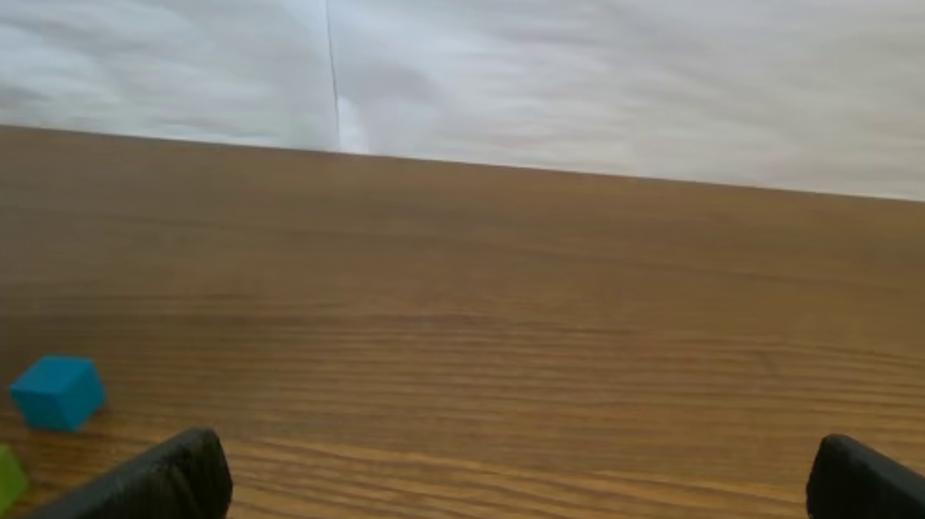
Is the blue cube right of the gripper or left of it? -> left
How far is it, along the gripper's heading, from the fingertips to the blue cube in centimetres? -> 16.3
